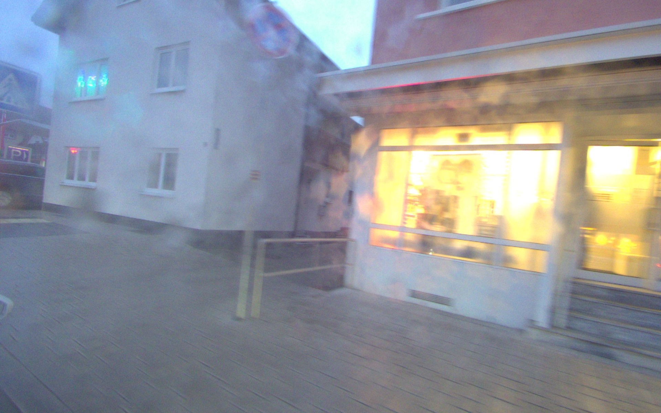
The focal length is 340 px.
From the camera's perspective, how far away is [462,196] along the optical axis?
5367 mm

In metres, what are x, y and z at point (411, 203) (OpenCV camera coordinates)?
(1.41, -0.21, 6.04)

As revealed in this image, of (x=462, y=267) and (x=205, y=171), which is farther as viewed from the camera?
(x=205, y=171)

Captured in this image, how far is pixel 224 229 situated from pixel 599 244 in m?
8.49

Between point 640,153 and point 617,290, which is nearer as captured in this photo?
point 617,290

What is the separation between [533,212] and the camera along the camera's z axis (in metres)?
4.78

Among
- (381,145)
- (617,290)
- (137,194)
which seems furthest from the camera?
(137,194)

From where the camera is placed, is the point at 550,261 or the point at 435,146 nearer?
the point at 550,261

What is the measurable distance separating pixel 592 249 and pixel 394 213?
412 centimetres

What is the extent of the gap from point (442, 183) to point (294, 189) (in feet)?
22.9

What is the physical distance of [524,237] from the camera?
4.82m

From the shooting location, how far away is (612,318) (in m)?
4.45

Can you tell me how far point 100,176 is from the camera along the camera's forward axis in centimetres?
1066

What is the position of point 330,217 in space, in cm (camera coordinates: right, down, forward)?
(-6, 8, 1432)

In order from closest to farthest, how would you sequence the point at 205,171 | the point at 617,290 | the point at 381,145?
1. the point at 617,290
2. the point at 381,145
3. the point at 205,171

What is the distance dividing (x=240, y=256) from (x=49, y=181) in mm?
8867

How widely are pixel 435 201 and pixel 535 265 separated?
1.69 m

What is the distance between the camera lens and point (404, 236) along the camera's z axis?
5779 mm

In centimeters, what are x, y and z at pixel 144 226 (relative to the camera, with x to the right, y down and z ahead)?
(-528, 28, 957)

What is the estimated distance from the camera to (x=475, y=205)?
17.2 feet

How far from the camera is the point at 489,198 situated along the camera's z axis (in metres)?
5.23

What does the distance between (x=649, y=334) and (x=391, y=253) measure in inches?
133

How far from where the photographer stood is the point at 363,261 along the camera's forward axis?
6.17m
